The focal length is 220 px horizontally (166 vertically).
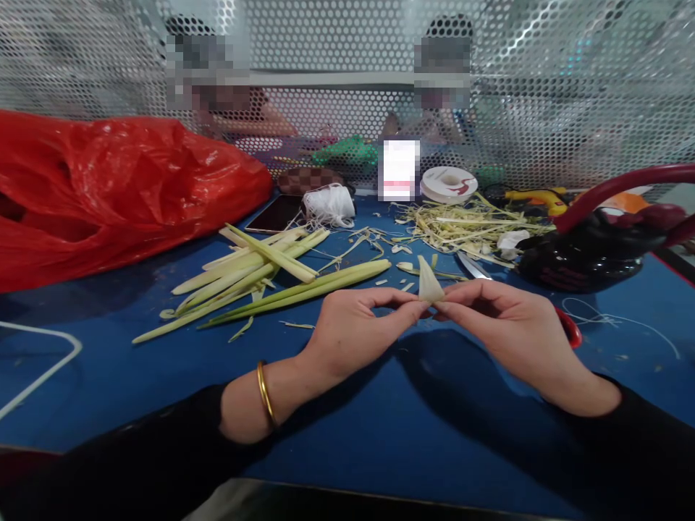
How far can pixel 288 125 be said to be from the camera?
0.935m

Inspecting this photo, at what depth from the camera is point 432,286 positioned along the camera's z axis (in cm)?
20.1

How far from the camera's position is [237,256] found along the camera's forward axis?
1.164ft

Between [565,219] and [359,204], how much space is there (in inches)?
14.07

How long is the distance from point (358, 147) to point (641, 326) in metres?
0.666

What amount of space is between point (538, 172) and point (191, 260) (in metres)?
0.683

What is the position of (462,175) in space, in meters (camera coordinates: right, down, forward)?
(0.240, -0.235, 0.445)

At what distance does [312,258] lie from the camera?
378mm

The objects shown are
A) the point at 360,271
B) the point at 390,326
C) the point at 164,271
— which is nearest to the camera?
the point at 390,326

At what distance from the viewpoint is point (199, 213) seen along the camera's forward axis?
366 mm

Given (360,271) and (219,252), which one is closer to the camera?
(360,271)

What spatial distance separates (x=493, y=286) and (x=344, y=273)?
189mm

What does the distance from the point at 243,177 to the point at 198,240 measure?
0.170 meters

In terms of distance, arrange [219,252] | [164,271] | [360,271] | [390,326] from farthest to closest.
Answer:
[219,252] > [164,271] > [360,271] > [390,326]

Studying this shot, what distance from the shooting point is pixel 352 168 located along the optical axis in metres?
0.546

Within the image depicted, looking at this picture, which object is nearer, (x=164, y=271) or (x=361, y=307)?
(x=361, y=307)

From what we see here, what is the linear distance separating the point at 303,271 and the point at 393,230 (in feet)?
0.684

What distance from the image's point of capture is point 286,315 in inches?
11.34

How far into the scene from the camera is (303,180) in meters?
0.500

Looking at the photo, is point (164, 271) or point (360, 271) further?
point (164, 271)

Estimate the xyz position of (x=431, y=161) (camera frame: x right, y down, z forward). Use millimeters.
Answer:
(186, -292, 478)

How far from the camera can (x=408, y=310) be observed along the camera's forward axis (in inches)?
7.26

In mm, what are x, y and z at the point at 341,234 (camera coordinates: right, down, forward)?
(-9, -63, 419)
